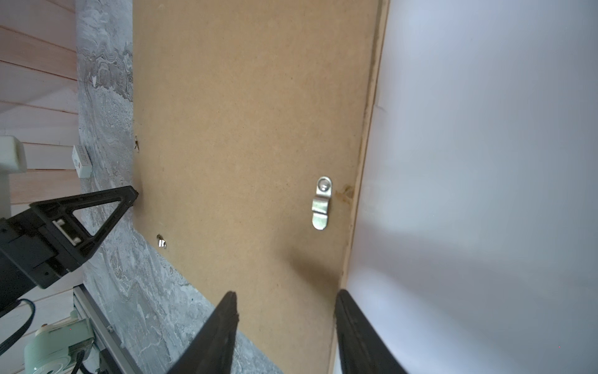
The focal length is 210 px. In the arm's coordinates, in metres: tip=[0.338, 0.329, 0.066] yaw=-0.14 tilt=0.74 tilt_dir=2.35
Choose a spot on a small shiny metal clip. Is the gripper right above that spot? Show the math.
Small shiny metal clip: at (320, 201)
Spot straight below the gripper: (312, 277)
Gap right in the picture ≈ 0.006 m
Gap up in the picture ≈ 0.041 m
Picture right, in the arm's axes = (cos(yaw), sin(yaw)) = (cos(-0.14), sin(-0.14)) = (0.990, -0.140)
Picture up, in the arm's axes = (-sin(yaw), cos(yaw)) = (0.140, 0.990)
Move = gap right × picture right + gap up × picture up = 0.006 × (0.990, -0.140) + 0.041 × (0.140, 0.990) = (0.012, 0.040) m
New position = tip + move = (0.338, 0.329) + (0.012, 0.040) = (0.350, 0.369) m
Distance to move = √(0.012² + 0.040²) = 0.042 m
Lined up (within 0.02 m)? 0.042 ≥ 0.02, so no
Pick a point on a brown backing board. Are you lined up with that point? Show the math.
Brown backing board: at (256, 75)
Spot straight below the gripper: (312, 277)
Gap right in the picture ≈ -0.031 m
Gap up in the picture ≈ 0.108 m
Picture right, in the arm's axes = (cos(yaw), sin(yaw)) = (cos(-0.14), sin(-0.14)) = (0.990, -0.140)
Picture up, in the arm's axes = (-sin(yaw), cos(yaw)) = (0.140, 0.990)
Move = gap right × picture right + gap up × picture up = -0.031 × (0.990, -0.140) + 0.108 × (0.140, 0.990) = (-0.016, 0.111) m
New position = tip + move = (0.338, 0.329) + (-0.016, 0.111) = (0.322, 0.440) m
Distance to move = √((-0.016)² + 0.111²) = 0.112 m
Lined up (within 0.02 m)? 0.112 ≥ 0.02, so no
